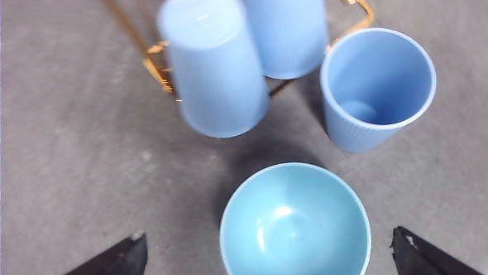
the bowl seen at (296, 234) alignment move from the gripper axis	right: 2.3 cm; down: 12.5 cm
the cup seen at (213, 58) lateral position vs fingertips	left: 4.0 cm
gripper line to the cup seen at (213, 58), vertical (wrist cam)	up: 4.0 cm
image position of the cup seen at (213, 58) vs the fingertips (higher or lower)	higher
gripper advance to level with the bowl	19.5 cm
